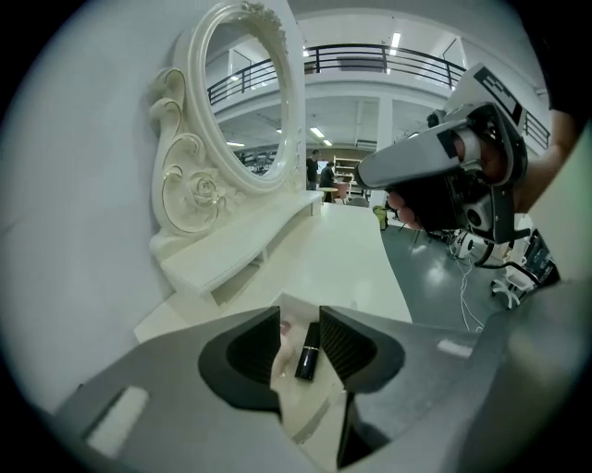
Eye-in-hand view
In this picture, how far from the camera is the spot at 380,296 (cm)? 24.0
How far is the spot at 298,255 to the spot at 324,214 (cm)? 36.0
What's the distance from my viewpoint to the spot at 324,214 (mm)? 665
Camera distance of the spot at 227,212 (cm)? 30.9
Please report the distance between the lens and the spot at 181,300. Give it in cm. 20.8
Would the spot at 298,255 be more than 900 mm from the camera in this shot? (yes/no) no
